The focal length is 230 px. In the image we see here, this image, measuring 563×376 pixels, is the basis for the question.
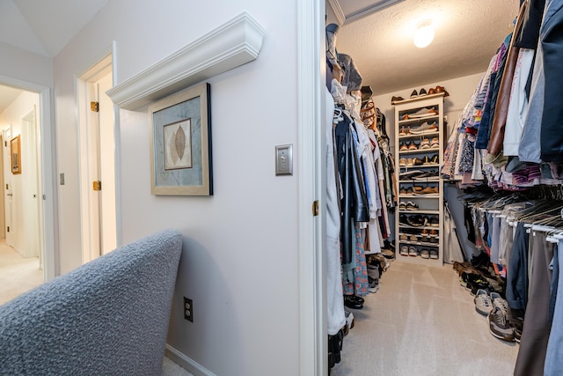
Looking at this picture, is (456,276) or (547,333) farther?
(456,276)

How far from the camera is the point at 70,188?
213cm

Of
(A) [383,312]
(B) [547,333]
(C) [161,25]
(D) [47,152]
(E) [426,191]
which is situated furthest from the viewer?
(E) [426,191]

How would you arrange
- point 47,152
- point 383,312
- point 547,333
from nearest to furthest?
point 547,333, point 383,312, point 47,152

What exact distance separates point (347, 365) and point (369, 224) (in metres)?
0.85

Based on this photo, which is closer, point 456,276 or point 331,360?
point 331,360

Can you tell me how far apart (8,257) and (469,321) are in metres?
5.59

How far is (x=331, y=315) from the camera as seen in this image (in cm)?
104

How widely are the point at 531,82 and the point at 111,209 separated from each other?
2.90 meters

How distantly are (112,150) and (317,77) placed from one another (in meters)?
2.16

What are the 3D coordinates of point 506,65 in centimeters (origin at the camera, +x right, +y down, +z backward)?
(101, -55, -103)

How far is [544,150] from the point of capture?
0.73 meters

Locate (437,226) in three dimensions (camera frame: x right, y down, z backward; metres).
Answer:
(1.95, 0.48, -2.88)

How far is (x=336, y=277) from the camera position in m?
1.07

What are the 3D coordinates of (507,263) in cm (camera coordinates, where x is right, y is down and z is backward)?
(129, 43, -132)

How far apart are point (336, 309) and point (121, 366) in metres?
0.85

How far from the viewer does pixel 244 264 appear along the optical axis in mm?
1011

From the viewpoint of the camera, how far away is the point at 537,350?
97 cm

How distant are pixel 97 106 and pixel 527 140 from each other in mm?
2875

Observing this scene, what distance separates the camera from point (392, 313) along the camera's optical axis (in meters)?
1.81

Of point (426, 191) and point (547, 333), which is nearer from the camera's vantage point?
point (547, 333)

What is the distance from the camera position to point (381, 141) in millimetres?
2678

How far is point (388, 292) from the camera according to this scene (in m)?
2.15
